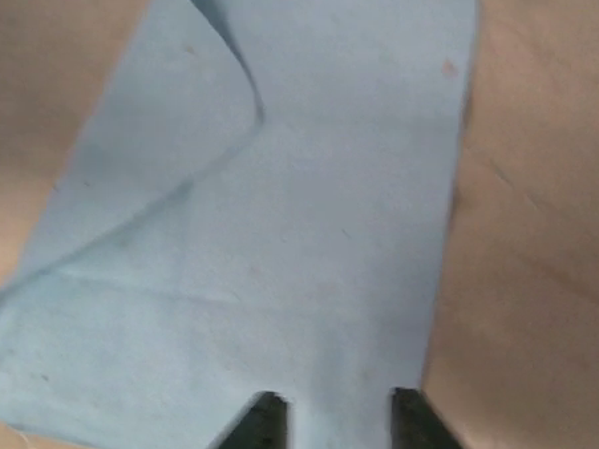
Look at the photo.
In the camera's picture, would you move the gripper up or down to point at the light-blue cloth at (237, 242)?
Up, in the camera frame.
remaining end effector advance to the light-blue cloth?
The light-blue cloth: 5.2 cm.
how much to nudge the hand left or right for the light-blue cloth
Around 2.8 cm left.
